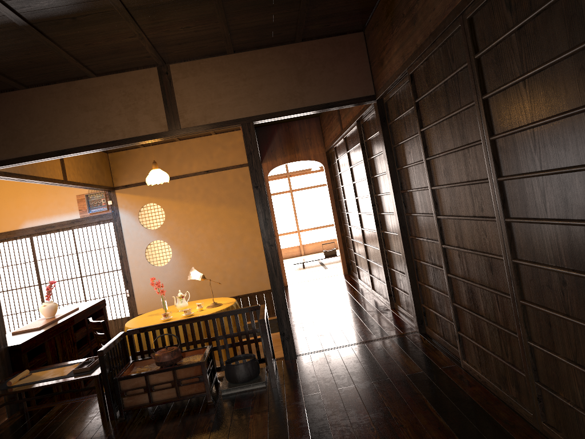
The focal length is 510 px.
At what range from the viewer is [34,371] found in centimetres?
400

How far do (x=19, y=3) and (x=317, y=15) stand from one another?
1.97m

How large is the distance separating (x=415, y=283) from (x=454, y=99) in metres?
2.00

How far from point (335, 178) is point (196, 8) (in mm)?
5120

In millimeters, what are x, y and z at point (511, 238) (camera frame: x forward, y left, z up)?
(2345, -1012, -157)

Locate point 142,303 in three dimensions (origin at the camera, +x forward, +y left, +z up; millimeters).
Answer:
(8012, 2373, -1556)

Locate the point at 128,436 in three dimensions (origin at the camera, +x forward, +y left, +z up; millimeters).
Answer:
(3217, 1040, -1474)

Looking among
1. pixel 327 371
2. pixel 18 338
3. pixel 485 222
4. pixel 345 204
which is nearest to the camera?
pixel 485 222

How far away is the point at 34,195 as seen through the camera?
796cm

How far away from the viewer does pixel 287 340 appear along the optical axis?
422 cm

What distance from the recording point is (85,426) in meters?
3.54

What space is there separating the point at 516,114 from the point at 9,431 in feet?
13.0

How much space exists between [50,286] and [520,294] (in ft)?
16.2

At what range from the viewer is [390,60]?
3.68 meters

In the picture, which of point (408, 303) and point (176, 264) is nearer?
point (408, 303)

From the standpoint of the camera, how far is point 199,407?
3.51 metres

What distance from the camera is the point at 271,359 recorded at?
11.9 feet

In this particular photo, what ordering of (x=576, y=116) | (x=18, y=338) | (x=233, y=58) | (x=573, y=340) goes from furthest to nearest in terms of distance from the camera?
(x=18, y=338) → (x=233, y=58) → (x=573, y=340) → (x=576, y=116)

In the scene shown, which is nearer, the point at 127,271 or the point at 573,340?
the point at 573,340

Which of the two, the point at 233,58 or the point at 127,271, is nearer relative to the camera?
the point at 233,58

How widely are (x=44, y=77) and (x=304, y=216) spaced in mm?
12880

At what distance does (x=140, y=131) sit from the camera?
4.19m

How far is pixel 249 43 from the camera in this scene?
13.4 feet
